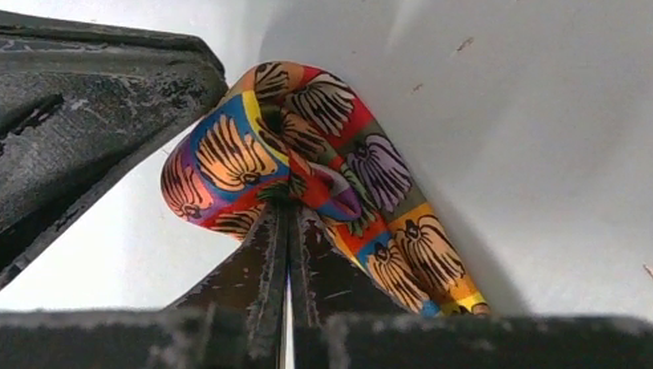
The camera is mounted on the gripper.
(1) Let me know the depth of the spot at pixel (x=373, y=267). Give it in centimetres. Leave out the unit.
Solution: 14.0
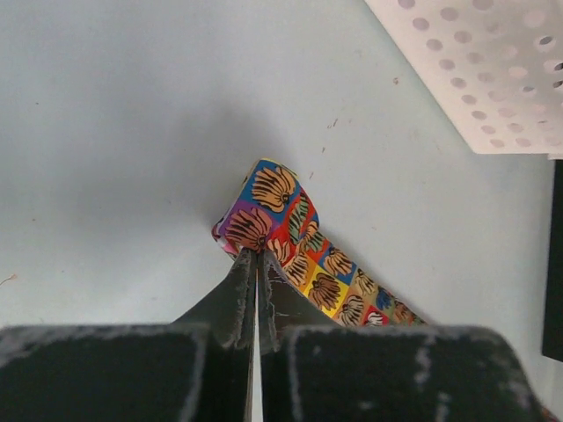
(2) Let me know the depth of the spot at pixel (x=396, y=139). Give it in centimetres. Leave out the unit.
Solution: 23.1
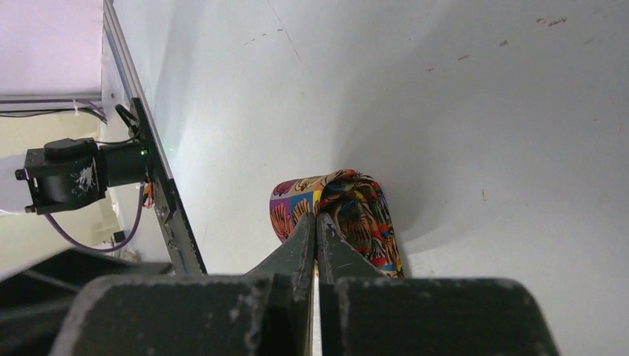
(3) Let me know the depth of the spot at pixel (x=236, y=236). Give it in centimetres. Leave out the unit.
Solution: 32.6
